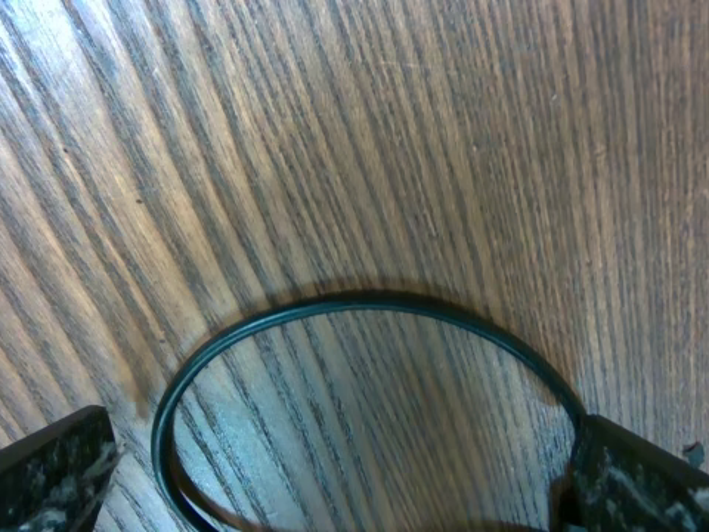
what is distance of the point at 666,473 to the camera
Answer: 70 mm from the camera.
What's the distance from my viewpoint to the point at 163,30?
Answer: I'd say 70 mm.
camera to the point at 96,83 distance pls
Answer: It's 73 mm away.
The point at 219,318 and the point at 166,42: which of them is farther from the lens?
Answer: The point at 219,318 is more distant.
